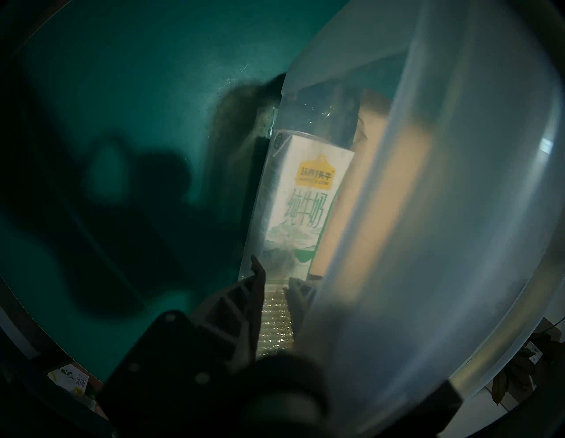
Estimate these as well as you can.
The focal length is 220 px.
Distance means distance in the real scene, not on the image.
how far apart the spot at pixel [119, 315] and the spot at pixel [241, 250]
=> about 145 mm
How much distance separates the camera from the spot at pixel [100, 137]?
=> about 145 mm
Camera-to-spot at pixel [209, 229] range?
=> about 193 mm
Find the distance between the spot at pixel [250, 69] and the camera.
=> about 161 mm
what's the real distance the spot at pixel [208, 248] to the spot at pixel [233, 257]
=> about 26 mm
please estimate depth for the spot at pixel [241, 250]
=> about 209 mm
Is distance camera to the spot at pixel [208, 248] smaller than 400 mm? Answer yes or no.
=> yes
